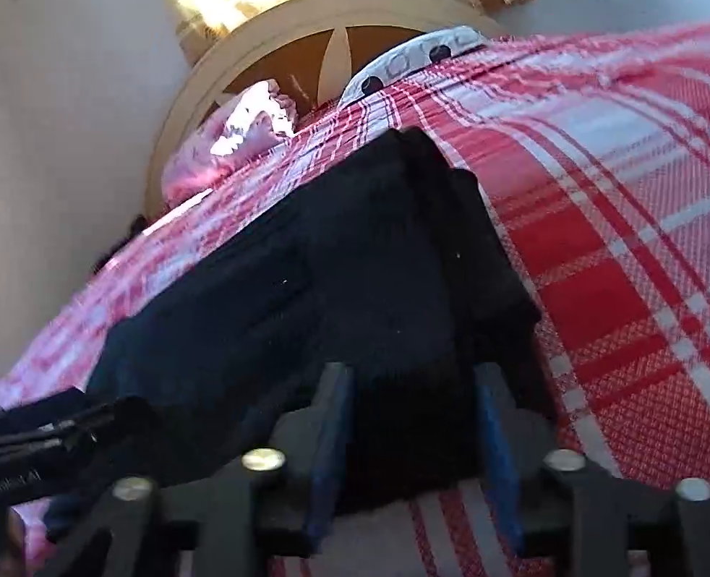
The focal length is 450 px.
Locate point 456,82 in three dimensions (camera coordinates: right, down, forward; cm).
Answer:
(20.9, -43.6, 85.5)

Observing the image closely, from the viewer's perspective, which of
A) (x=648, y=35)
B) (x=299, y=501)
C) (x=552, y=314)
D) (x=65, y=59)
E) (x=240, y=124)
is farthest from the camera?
(x=65, y=59)

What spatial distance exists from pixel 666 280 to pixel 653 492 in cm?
10.3

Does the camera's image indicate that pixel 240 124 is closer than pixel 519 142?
No

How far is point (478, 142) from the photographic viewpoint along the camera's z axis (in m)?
0.292

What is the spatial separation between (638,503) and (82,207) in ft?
8.622

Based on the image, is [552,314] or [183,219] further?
[183,219]

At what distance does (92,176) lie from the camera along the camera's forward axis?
2.041 m

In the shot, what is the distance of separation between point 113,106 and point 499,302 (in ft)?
7.769

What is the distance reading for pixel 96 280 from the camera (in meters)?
1.090

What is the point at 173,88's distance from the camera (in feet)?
6.154

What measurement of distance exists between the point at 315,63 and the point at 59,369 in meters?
1.697

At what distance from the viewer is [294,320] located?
0.177m

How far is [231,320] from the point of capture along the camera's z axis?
20.3 cm

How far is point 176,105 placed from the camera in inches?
74.02

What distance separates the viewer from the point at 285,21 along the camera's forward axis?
5.553 ft

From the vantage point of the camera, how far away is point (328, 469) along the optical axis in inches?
3.21

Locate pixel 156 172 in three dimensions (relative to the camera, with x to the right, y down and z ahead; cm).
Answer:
(-100.6, -55.7, 201.7)

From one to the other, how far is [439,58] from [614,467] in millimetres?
1571

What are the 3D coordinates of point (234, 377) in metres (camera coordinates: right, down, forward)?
(-0.051, 0.038, 0.181)

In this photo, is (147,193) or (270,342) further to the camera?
(147,193)

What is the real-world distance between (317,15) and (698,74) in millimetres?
1866

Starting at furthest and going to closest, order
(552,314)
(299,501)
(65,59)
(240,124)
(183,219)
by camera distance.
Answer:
(65,59), (240,124), (183,219), (552,314), (299,501)
